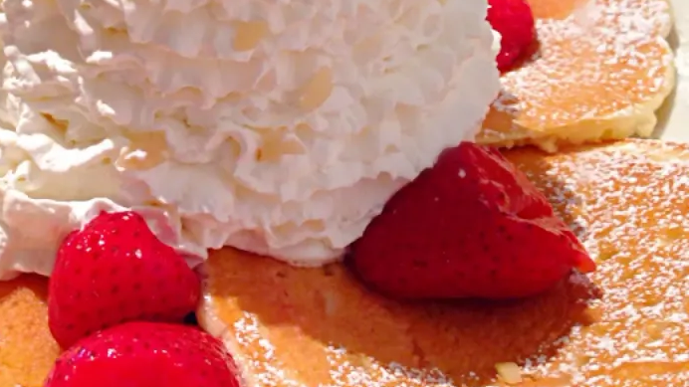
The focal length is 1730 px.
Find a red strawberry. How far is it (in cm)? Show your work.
Position in the image: (469, 235)
Endpoints: (354, 245), (569, 230)
Size in pixels = √((569 − 354)² + (245 − 230)²) = 216 px
Actual size ≈ 4.0 cm
Distance from the camera = focal length × actual size ÷ size in pixels = 1730 × 4.0 ÷ 216 = 32.0 cm
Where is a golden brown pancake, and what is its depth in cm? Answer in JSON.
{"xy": [574, 14], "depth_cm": 40.6}
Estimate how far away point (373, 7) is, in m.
0.321
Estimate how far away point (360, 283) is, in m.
0.330
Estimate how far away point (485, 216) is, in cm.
31.8
